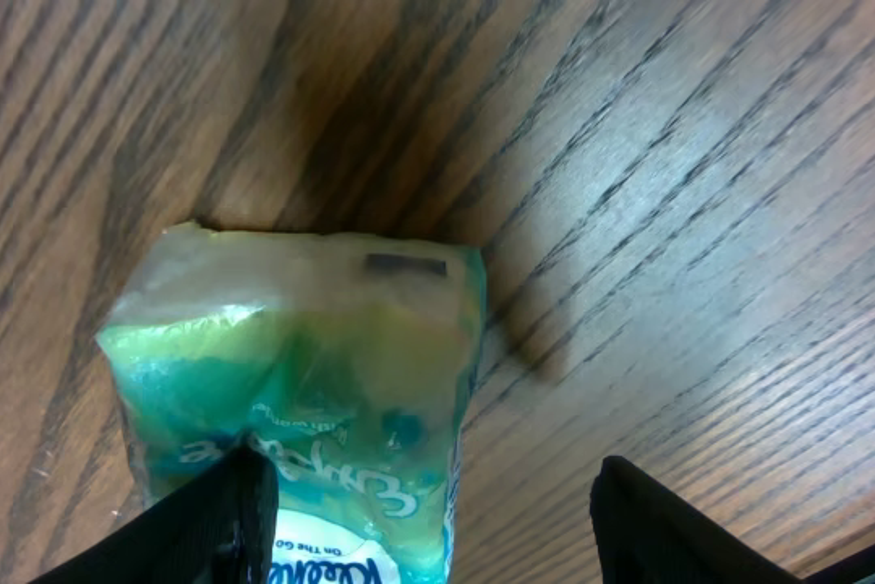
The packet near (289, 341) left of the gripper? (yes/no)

Yes

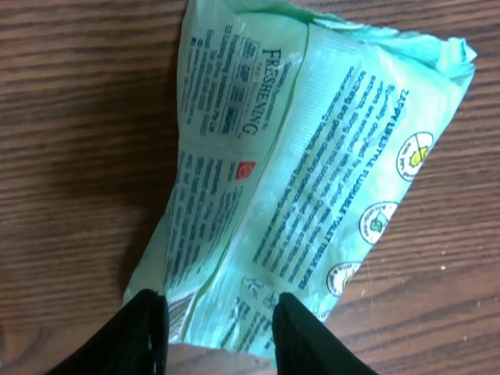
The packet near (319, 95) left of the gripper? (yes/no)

No

